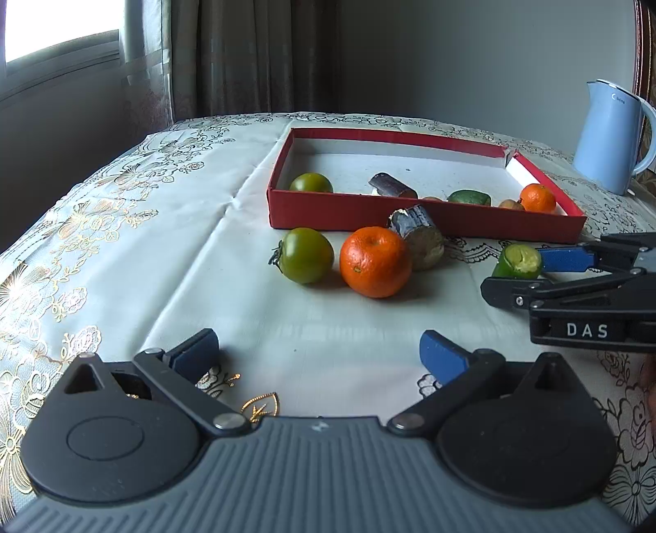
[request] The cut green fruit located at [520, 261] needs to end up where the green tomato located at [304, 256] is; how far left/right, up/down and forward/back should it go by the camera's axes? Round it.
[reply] Left: 6 inches, then up: 0 inches, then forward: 0 inches.
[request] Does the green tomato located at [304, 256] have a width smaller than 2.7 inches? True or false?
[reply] True.
